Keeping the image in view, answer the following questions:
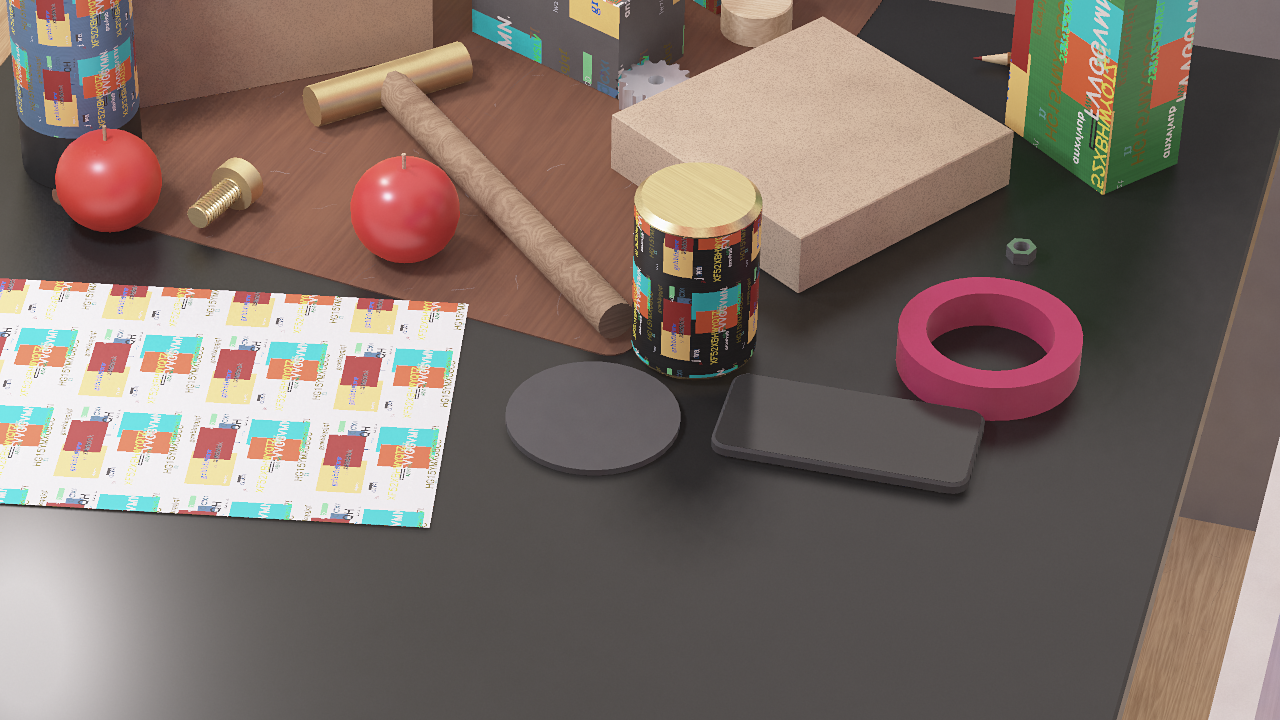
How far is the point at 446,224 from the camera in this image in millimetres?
2234

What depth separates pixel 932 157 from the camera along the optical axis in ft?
7.504

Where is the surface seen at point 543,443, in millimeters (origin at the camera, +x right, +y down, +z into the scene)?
(-55, 48, 2118)

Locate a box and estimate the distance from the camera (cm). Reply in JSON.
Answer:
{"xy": [822, 146], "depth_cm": 229.5}

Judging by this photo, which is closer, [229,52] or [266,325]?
[266,325]

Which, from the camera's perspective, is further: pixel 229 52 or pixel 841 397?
pixel 229 52

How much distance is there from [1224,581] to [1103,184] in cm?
76.4

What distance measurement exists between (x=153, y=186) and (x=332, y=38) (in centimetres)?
20.7

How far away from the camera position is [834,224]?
7.324 feet

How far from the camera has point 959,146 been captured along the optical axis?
229.7cm

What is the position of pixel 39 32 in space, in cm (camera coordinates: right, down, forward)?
(-36.5, -19.9, 224.6)

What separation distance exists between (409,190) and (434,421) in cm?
16.3

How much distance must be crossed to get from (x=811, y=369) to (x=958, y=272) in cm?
13.7

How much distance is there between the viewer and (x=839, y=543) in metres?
2.059

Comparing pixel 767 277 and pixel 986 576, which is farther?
pixel 767 277

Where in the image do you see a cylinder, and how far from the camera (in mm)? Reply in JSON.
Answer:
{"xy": [755, 20], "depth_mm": 2446}

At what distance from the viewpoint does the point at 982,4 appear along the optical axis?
2837 mm

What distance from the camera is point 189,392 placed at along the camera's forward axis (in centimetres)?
215.4

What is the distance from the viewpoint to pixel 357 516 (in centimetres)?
206.8
